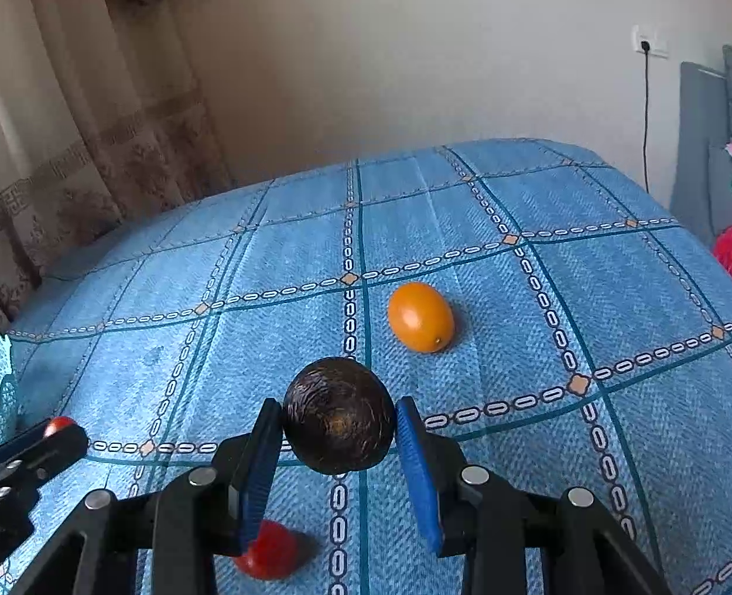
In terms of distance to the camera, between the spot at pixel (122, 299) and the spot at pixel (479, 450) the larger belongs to the spot at pixel (122, 299).
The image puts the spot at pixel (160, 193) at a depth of 28.3 inches.
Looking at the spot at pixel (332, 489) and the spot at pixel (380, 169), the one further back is the spot at pixel (380, 169).
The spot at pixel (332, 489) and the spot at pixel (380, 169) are 14.9 inches apart.
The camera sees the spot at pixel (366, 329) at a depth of 9.0 inches.
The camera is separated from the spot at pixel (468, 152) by 16.5 inches.
